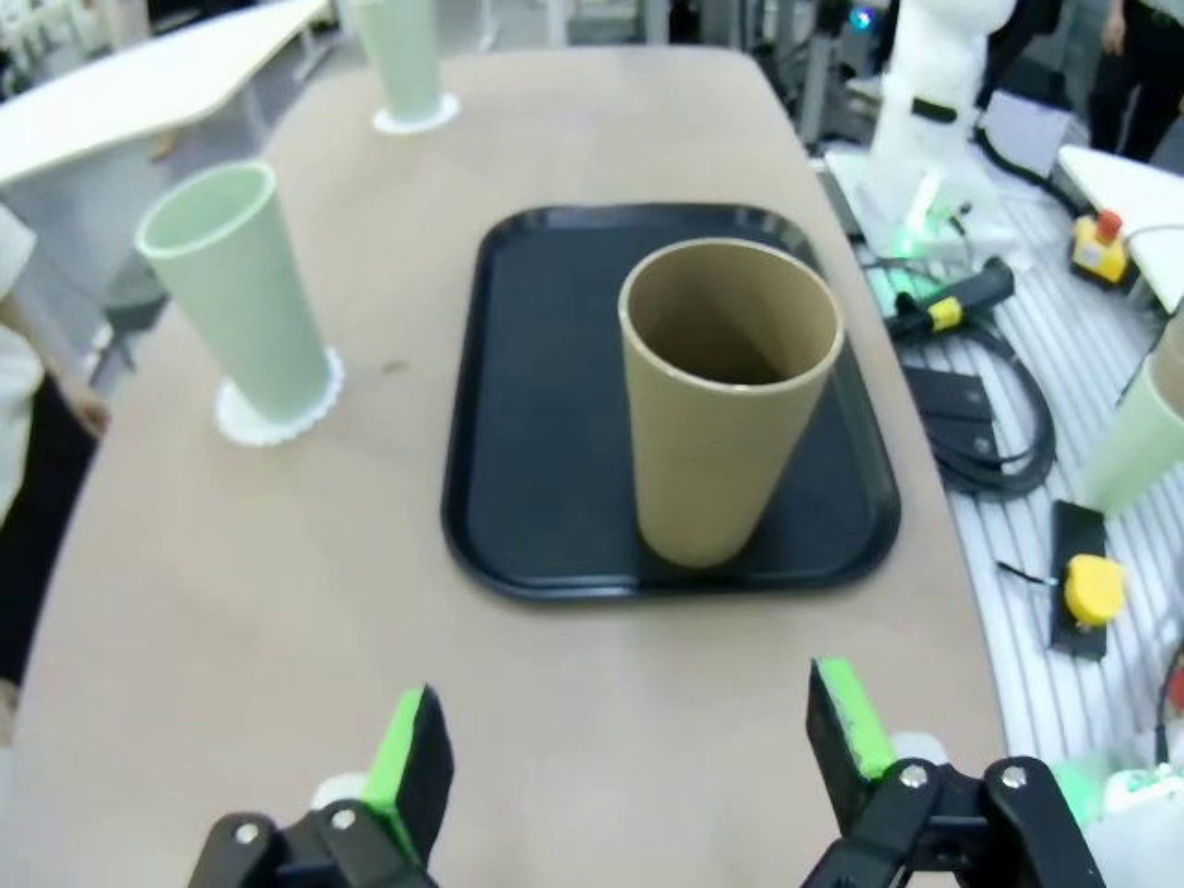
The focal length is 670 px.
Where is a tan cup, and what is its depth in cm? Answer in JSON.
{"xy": [729, 324], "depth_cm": 30.2}
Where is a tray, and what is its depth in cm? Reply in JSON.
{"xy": [541, 518], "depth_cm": 38.0}
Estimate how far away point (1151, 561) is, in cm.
49.1
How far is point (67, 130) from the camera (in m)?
0.876
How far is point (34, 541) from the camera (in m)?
0.513
